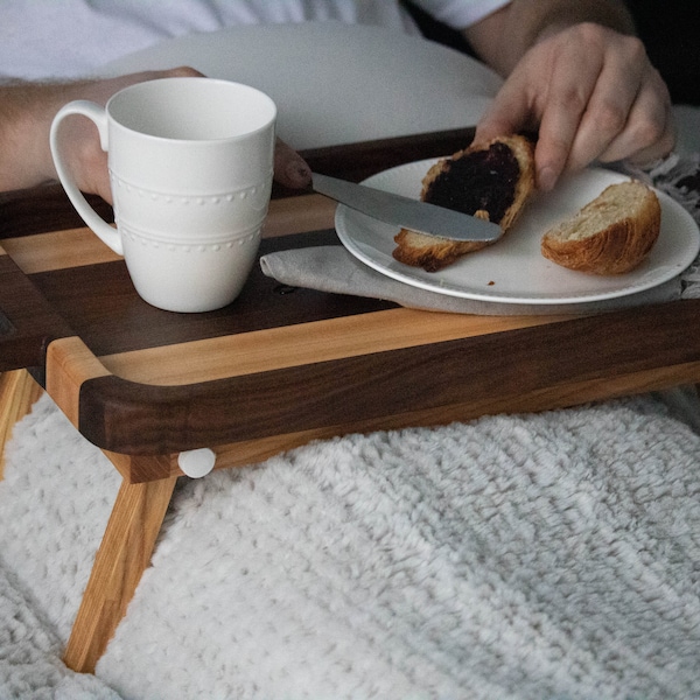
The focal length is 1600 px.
* **the bread piece at (474,195) width:** 5.5cm
* **far object the white ceramic mug at (181,184) vs the bread piece at (474,195):** the bread piece
* **the bread piece at (474,195) estimated length:** 9.8cm
